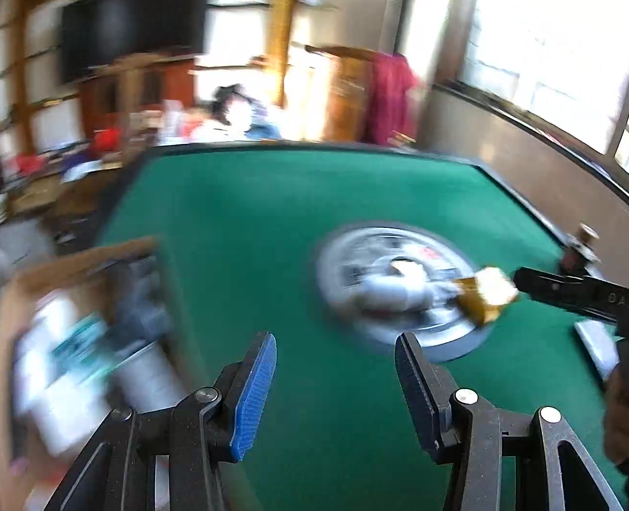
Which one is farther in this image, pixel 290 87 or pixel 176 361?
pixel 290 87

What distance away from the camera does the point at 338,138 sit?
4.198ft

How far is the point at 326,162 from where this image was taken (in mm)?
570

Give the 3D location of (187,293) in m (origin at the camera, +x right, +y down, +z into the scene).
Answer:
(-0.131, 0.038, 0.286)

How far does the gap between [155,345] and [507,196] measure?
71.5cm

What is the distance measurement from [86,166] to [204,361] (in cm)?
188.1

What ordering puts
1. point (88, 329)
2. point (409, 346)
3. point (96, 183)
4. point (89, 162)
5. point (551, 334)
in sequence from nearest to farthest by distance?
point (409, 346)
point (88, 329)
point (551, 334)
point (96, 183)
point (89, 162)

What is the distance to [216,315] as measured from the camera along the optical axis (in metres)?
0.270

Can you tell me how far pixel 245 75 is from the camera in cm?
184.0

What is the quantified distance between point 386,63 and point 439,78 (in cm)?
99.3

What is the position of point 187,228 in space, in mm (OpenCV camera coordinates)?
(-168, -36, 369)

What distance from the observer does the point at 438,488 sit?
0.156 m

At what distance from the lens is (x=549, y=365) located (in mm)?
241

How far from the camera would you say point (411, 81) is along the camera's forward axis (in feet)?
3.544

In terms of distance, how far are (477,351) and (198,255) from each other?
324 mm

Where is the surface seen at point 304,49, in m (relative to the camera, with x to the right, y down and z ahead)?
(-0.059, -0.904, 1.082)

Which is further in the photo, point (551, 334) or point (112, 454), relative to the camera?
point (551, 334)

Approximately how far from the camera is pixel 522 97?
4.075 ft

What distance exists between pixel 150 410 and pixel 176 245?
0.223 m

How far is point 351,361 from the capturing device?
245mm

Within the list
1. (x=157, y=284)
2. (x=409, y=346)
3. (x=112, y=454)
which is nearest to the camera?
(x=112, y=454)

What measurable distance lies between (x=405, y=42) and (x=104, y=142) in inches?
82.58

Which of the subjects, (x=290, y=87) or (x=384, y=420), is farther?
(x=290, y=87)
